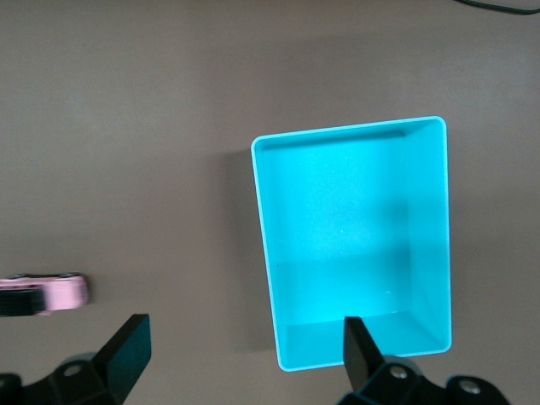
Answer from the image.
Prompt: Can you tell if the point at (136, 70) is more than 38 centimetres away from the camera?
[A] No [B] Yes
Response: B

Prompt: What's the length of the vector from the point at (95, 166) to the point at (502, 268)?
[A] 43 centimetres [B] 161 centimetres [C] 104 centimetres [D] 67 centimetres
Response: D

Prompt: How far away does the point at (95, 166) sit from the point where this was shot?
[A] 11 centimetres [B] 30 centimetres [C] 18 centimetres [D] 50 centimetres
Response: D

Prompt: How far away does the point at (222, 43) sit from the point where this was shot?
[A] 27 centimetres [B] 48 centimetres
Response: B

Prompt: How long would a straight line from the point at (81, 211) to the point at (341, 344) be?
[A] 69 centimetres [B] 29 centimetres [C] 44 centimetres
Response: C

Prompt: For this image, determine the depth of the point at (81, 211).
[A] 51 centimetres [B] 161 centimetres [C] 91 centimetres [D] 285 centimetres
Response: A

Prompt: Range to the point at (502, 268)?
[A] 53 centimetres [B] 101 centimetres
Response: A

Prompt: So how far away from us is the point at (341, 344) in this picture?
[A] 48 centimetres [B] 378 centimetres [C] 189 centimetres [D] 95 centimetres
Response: A

